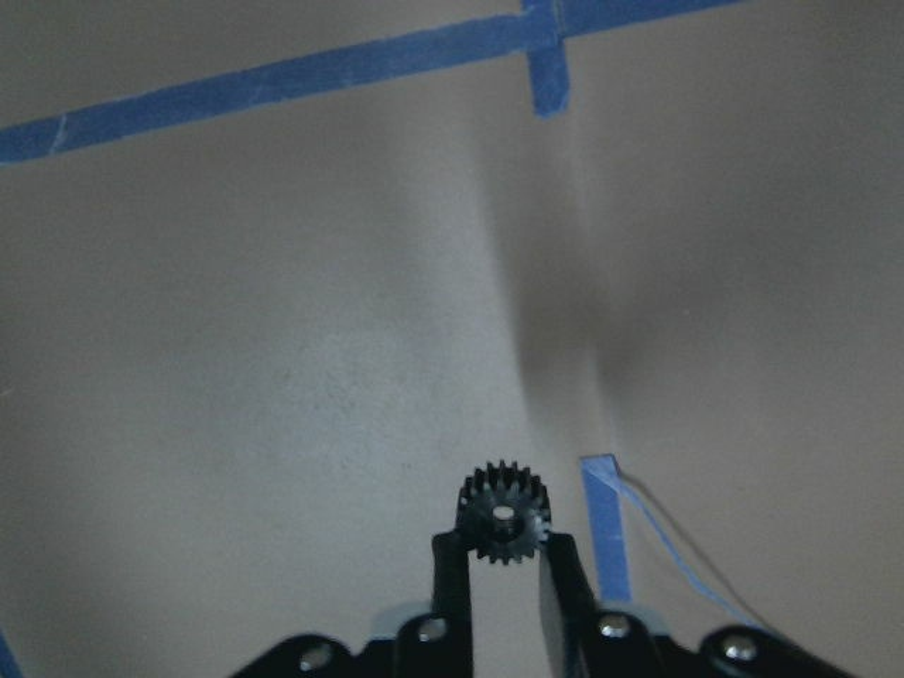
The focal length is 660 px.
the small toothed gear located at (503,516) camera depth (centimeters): 16.9
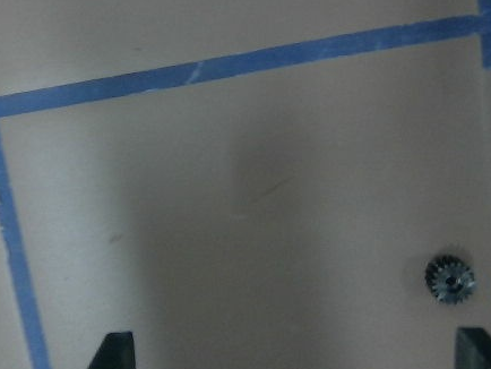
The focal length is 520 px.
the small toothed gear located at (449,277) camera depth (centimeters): 26.1
